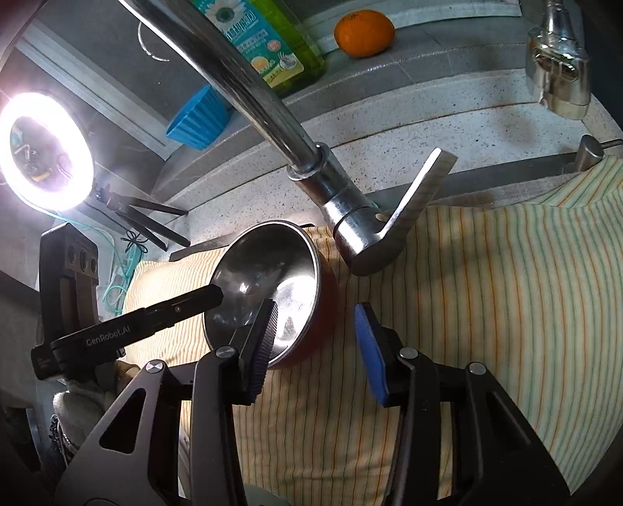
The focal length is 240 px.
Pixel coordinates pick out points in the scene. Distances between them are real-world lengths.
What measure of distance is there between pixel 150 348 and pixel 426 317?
0.40 meters

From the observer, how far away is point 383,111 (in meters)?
0.25

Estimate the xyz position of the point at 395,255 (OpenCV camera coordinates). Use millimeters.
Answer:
(58, 7, 164)

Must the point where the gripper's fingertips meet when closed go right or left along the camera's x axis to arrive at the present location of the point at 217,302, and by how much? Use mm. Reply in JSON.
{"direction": "left", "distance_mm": 75}

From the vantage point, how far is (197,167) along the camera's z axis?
36.8cm

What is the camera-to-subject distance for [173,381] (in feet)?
0.21

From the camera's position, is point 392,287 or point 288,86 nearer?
point 392,287

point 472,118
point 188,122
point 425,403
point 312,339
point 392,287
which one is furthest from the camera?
point 188,122

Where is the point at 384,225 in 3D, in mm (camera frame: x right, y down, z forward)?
(44, -13, 144)

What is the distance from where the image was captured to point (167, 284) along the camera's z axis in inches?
13.65

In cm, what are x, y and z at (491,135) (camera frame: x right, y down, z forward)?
(19.8, -12.3, 19.0)

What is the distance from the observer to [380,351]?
0.257 ft

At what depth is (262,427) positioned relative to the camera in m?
0.17

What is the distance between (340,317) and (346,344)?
0.02 m

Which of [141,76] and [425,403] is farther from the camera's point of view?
[141,76]

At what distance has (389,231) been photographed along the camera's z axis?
13.4cm

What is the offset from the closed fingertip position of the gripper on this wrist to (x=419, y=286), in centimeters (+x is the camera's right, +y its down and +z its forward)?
(7.3, -0.9, 2.4)

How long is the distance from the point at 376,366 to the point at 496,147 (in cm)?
25.2

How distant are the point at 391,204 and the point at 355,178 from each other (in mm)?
67

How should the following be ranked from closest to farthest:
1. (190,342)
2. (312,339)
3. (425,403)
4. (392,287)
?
(425,403) → (312,339) → (392,287) → (190,342)

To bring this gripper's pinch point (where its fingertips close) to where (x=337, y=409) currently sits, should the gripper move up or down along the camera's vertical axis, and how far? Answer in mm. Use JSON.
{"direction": "down", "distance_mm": 84}

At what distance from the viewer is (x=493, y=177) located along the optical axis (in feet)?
0.56

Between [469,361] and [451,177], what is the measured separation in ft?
0.55

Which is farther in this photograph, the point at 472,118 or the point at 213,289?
the point at 472,118

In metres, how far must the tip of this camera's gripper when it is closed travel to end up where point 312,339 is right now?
0.02

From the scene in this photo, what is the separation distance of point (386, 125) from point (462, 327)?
9.62 inches

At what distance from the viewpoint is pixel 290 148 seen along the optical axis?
0.14 metres
